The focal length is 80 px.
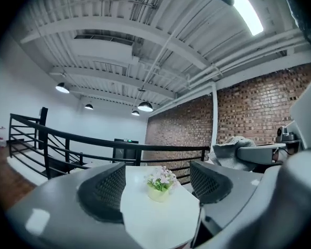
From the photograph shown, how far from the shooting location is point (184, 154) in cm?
237.9

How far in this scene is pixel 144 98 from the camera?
463.5 cm

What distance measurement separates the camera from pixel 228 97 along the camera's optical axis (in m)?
1.336

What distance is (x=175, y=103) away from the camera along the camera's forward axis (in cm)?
343.3

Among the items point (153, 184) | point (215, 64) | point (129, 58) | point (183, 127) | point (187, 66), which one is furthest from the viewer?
point (183, 127)

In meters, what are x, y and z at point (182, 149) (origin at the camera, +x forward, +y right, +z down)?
(1.321, 0.471, 0.434)

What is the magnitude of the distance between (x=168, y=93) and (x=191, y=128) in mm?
1837

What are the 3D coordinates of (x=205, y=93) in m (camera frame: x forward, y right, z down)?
(1.967, 1.456, -0.898)

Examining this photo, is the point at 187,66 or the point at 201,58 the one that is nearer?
the point at 201,58

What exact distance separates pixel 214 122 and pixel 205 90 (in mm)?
1080

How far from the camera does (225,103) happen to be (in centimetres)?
140.3

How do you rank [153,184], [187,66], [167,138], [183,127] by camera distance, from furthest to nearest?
[167,138] > [183,127] > [187,66] > [153,184]

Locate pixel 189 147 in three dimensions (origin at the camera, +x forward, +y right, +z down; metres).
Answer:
(1.385, 0.641, 0.444)

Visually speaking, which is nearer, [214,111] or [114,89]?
[214,111]

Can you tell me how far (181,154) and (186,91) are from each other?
8.153 feet

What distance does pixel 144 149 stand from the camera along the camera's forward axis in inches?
42.24

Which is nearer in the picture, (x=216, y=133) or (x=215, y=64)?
(x=215, y=64)

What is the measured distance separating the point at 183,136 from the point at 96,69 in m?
3.959

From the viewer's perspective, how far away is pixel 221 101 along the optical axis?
151.0 centimetres

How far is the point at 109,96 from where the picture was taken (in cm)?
412.7

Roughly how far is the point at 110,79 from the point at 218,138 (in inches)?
145.29

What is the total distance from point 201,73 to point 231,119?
124.3cm

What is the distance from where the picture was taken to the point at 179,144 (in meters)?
2.703
